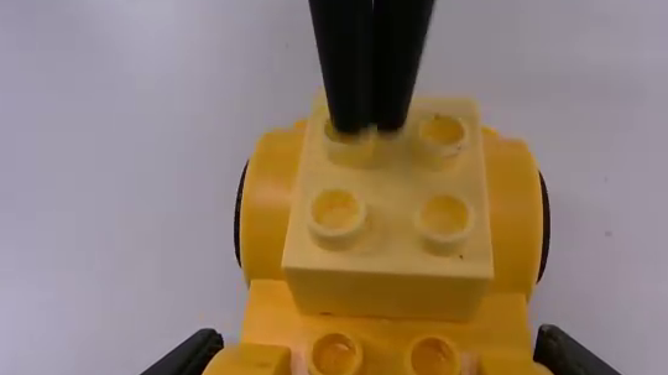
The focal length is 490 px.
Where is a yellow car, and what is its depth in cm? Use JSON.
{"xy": [266, 308], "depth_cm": 8.8}
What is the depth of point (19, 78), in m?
0.16
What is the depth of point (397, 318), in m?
0.09
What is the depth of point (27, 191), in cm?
14.2
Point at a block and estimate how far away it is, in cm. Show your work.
Position in the image: (390, 215)
Edge pixels: (291, 209), (489, 209)
Size in the image = 489 − 291 = 198 px
True size ≈ 3.1 cm
Distance = focal length × true size ÷ size in the image = 490 × 3.1 ÷ 198 = 7.7 cm
